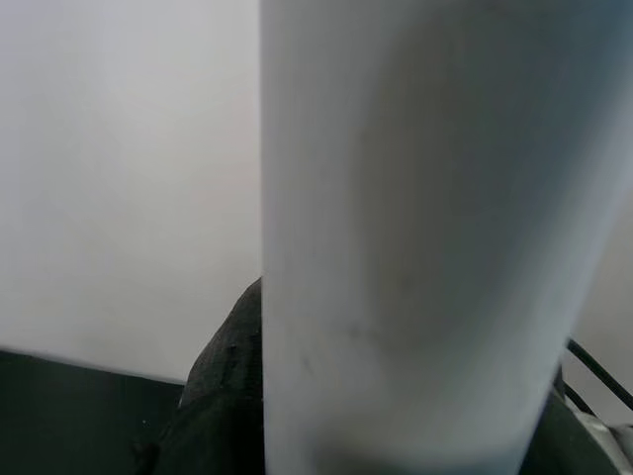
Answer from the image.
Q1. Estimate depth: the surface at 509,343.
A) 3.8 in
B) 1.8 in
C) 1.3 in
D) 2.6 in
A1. D)

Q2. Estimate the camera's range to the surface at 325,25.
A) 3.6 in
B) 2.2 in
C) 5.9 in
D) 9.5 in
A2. A)

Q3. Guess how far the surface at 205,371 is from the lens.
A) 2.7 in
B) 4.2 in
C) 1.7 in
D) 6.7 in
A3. A)

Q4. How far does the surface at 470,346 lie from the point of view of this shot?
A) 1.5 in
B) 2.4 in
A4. B)

